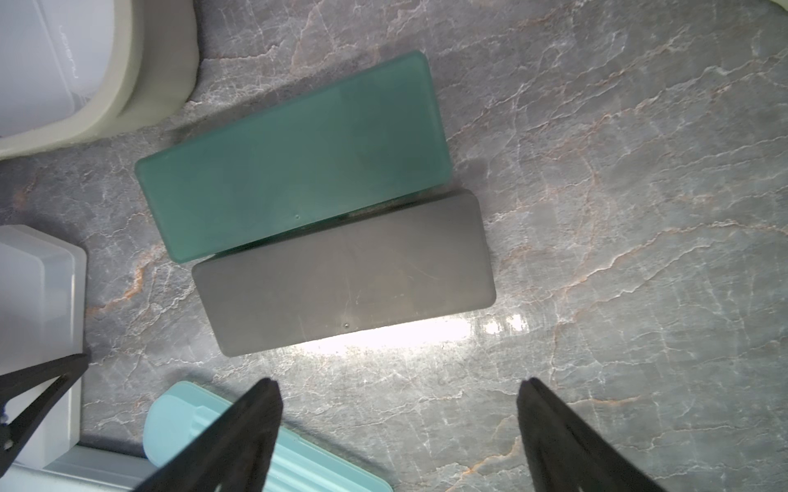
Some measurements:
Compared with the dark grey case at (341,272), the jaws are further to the right in the image.
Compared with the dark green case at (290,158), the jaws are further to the right in the image.
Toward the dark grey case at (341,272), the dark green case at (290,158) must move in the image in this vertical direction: down.
